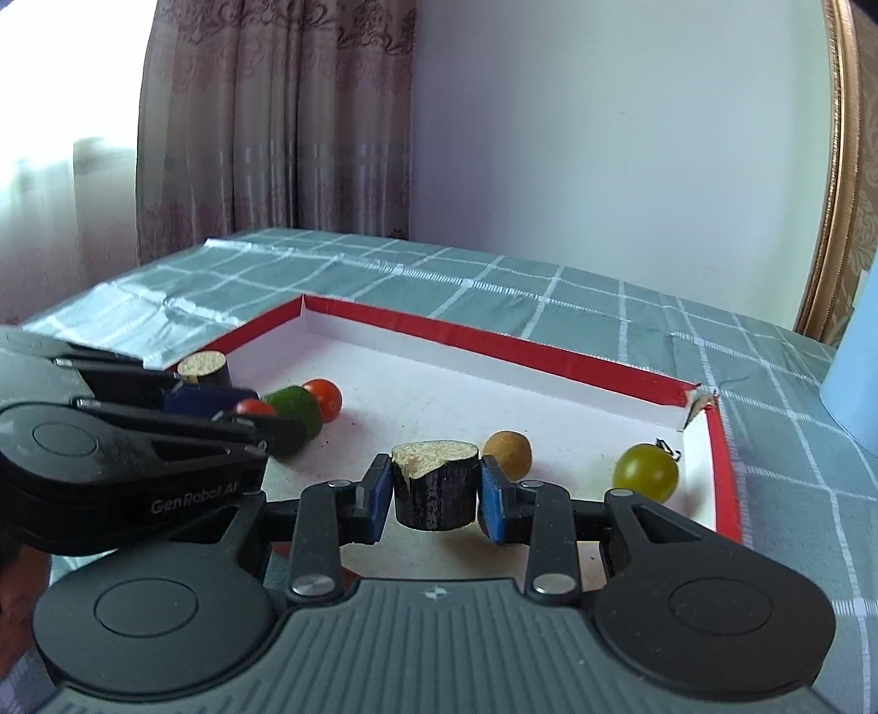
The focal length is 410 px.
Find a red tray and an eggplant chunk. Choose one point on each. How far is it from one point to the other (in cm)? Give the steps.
Red tray: pixel (497, 341), depth ≈ 27.7 cm
Eggplant chunk: pixel (435, 483), depth ≈ 12.2 cm
Offset across the image ≈ 6.7 cm
Depth offset = 27.7 - 12.2 = 15.5 cm
Straight-line distance = sqrt(offset across the image^2 + depth offset^2) = sqrt(6.7^2 + 15.5^2) = 16.9 cm
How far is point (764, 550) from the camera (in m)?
0.15
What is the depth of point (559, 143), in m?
0.94
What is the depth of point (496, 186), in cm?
111.3
